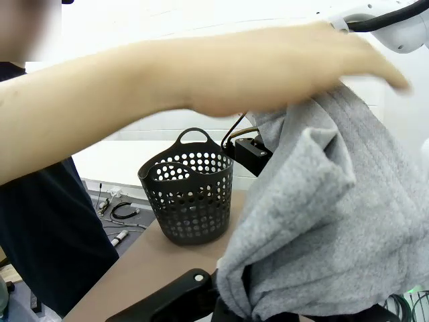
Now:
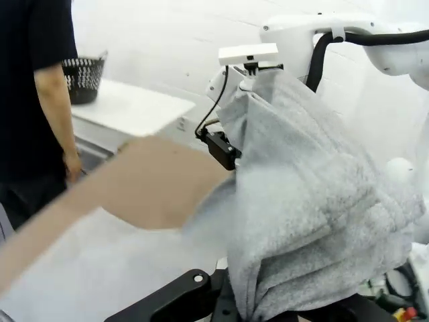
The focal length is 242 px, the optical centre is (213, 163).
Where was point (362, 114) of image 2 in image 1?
[393, 99]
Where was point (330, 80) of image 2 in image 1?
[352, 76]
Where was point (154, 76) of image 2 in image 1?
[187, 124]
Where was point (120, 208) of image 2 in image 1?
[168, 263]
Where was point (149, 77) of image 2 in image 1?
[183, 127]
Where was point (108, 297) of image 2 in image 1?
out of view
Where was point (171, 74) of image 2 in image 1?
[202, 119]
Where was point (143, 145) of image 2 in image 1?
hidden
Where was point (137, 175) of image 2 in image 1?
hidden
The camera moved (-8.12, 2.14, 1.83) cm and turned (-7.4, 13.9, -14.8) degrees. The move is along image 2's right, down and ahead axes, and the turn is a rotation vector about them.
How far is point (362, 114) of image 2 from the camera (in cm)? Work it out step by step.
Match in image 1: (393, 99)
Lens distortion: too large to triangulate
Depth by eye ≈ 149.7 cm
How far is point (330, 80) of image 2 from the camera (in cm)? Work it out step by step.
Match in image 1: (352, 76)
Lens distortion: too large to triangulate
Depth by eye ≈ 148.2 cm
